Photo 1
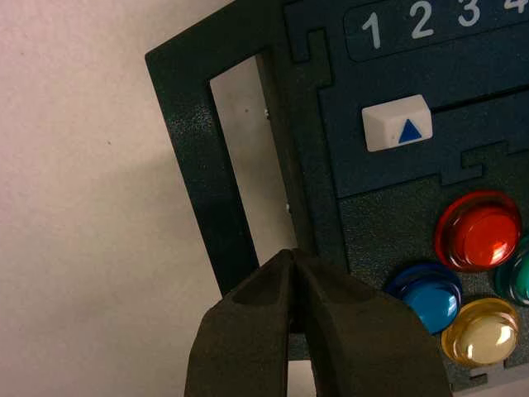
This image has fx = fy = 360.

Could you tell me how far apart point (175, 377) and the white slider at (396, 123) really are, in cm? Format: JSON {"answer_cm": 22.9}
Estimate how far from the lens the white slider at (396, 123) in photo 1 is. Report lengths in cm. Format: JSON {"answer_cm": 10.6}
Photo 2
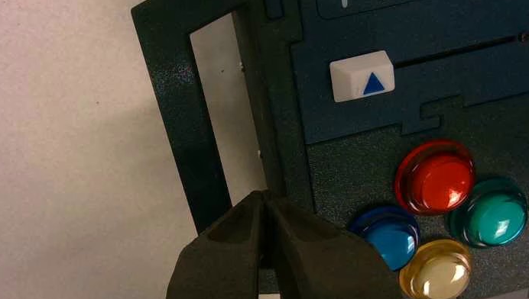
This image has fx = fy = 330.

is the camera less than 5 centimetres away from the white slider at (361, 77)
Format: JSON {"answer": false}
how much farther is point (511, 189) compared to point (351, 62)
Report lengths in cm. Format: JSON {"answer_cm": 2.9}
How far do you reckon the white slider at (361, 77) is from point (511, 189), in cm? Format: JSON {"answer_cm": 8.6}
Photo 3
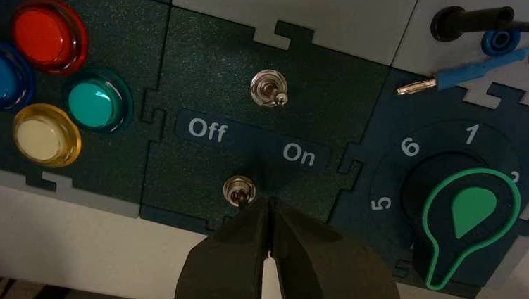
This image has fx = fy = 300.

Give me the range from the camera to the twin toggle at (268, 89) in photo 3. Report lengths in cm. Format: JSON {"answer_cm": 13.7}
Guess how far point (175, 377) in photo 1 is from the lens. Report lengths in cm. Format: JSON {"answer_cm": 24.9}
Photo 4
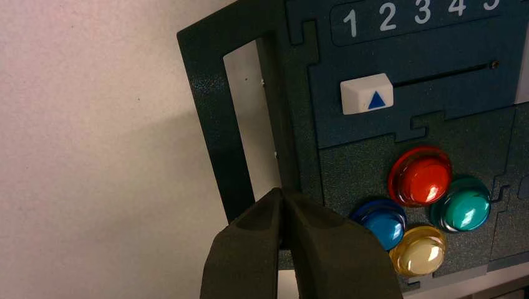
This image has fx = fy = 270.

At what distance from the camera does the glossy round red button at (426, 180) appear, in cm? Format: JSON {"answer_cm": 12.5}
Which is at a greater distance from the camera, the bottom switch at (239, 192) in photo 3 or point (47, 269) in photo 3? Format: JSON {"answer": "point (47, 269) in photo 3"}
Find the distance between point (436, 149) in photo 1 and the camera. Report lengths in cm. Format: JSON {"answer_cm": 11.8}
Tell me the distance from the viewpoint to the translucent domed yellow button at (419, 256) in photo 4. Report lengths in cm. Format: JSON {"answer_cm": 14.3}
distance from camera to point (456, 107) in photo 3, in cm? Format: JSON {"answer_cm": 14.3}
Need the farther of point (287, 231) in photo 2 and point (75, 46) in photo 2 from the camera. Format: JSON {"answer": "point (75, 46) in photo 2"}
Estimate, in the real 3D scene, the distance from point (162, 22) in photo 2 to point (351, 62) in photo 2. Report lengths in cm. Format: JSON {"answer_cm": 6.3}
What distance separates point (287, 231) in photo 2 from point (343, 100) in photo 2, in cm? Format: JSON {"answer_cm": 4.9}
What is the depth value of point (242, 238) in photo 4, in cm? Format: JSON {"answer_cm": 8.2}
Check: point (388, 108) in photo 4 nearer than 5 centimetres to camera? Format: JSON {"answer": false}
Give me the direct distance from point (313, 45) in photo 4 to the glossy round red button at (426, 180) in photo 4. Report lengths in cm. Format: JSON {"answer_cm": 8.1}
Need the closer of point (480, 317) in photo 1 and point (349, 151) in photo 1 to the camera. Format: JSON {"answer": "point (349, 151) in photo 1"}
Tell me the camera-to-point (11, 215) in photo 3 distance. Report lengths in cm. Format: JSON {"answer_cm": 24.8}
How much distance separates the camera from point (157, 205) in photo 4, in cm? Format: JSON {"answer_cm": 22.0}
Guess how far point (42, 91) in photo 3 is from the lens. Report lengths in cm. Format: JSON {"answer_cm": 13.6}
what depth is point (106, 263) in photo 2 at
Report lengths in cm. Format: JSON {"answer_cm": 22.8}
